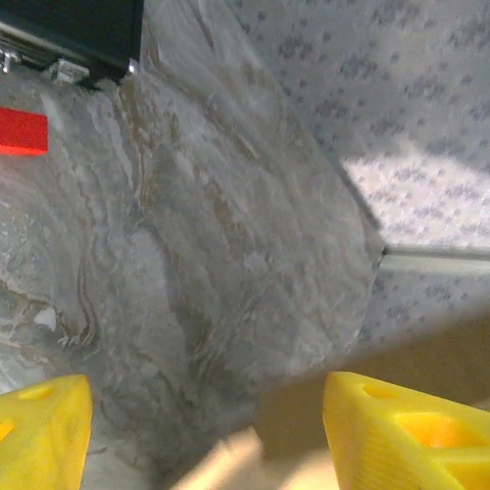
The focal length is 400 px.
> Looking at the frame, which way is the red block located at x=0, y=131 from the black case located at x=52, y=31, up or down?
down
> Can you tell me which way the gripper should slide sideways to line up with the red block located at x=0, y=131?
left
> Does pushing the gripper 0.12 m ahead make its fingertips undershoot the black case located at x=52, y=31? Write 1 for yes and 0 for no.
1
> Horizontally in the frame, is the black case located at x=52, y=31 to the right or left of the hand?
left
